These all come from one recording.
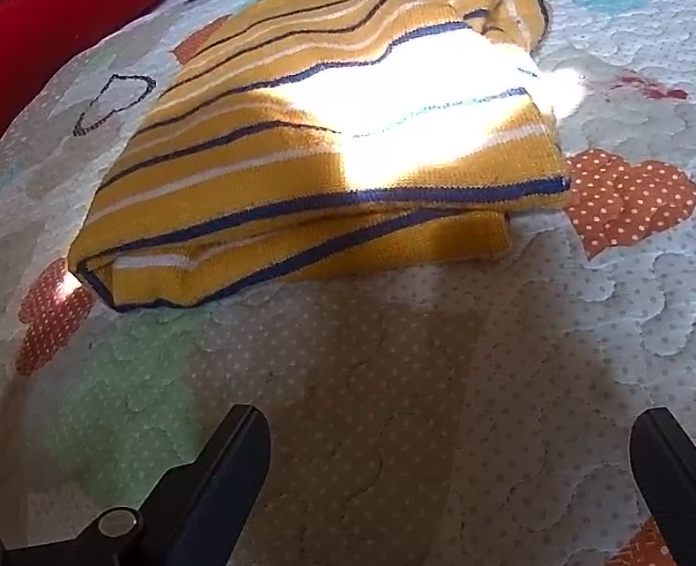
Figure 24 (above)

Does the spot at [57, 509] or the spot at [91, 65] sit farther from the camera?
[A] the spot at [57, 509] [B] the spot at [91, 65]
B

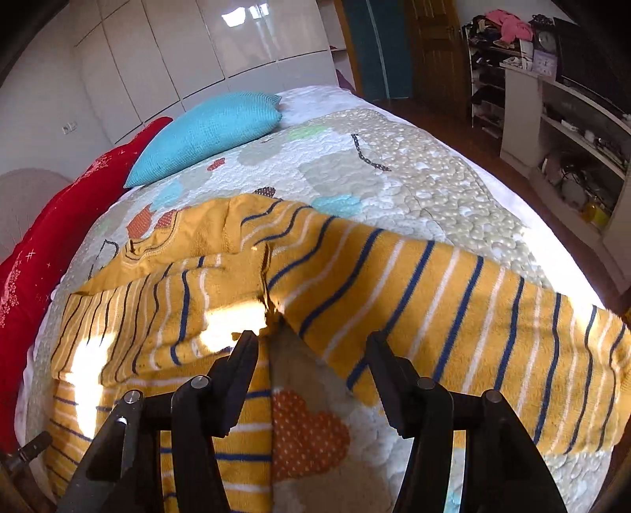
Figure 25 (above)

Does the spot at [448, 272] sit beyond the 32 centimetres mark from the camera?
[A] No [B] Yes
A

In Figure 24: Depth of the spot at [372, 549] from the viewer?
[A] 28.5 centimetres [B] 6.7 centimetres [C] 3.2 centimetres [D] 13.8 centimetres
D

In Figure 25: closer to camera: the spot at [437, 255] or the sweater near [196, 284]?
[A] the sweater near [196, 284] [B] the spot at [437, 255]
B

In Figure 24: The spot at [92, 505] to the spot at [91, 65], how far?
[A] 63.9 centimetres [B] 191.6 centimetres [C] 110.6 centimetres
A

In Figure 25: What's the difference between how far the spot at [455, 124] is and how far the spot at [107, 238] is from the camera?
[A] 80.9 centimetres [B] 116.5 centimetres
B

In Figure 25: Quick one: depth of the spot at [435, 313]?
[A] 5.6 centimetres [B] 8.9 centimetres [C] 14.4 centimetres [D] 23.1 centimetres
C

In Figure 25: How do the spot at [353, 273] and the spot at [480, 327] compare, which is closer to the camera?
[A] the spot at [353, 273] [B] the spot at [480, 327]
B

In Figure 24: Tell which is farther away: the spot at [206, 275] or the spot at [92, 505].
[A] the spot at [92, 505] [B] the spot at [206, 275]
B

